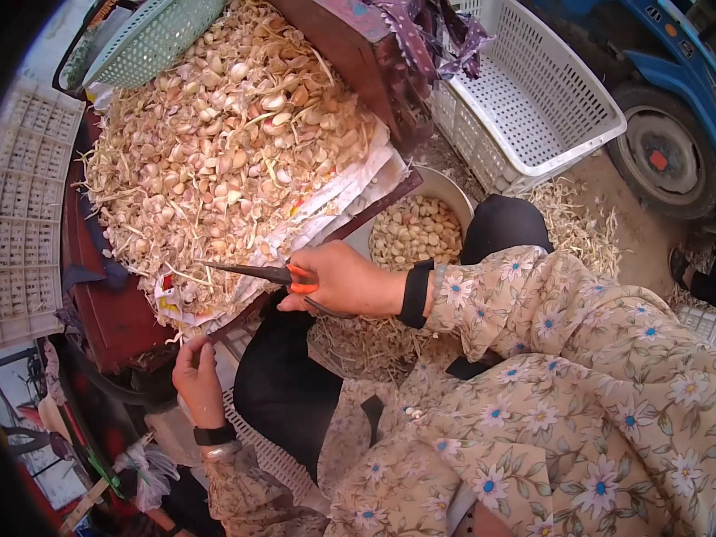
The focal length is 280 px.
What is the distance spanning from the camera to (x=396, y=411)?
0.31 metres

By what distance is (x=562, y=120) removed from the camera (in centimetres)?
56.1

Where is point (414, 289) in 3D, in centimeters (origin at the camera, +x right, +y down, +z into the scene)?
(5.4, 2.0, 26.2)

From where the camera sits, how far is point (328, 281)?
264 millimetres

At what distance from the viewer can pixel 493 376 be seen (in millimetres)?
215

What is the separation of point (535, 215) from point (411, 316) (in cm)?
19.6

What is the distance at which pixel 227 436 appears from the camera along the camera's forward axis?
289 mm

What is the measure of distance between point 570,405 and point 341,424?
1.108ft

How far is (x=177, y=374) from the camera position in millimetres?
277

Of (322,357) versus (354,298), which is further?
(322,357)

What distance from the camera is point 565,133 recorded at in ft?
1.91

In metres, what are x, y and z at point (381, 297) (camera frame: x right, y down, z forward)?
(0.023, 0.028, 0.262)

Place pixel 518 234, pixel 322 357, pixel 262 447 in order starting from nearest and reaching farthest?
pixel 518 234, pixel 262 447, pixel 322 357

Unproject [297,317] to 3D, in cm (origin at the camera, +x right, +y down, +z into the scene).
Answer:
(-13.8, 10.9, 60.9)

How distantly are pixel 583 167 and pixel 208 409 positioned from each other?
1.11 meters

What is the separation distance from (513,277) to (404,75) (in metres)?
0.20

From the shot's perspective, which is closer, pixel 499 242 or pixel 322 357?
pixel 499 242

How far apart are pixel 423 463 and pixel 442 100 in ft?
2.34

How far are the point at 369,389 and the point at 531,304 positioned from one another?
288 millimetres

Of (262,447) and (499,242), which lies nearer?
(499,242)

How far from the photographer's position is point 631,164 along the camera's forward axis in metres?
0.51

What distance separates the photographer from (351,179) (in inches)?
13.73

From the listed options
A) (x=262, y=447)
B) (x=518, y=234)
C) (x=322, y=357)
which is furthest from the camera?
(x=322, y=357)
